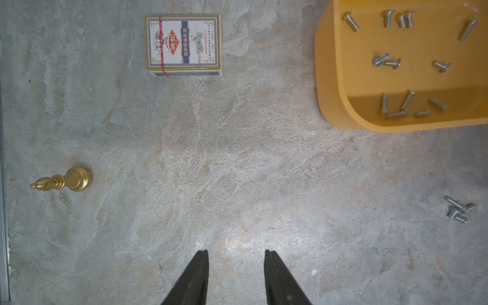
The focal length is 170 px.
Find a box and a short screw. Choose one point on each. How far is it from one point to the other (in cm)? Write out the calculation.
Box: pixel (190, 35), depth ≈ 19.7 cm
Short screw: pixel (348, 18), depth ≈ 21.0 cm
Gap in the image plane ≈ 19.3 cm
Depth gap = 21.0 - 19.7 = 1.3 cm
Total distance = √(gap in the image plane² + depth gap²) = √(19.3² + 1.3²) = 19.3 cm
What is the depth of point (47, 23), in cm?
21.0
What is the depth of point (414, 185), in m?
0.229
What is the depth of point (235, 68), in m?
0.218
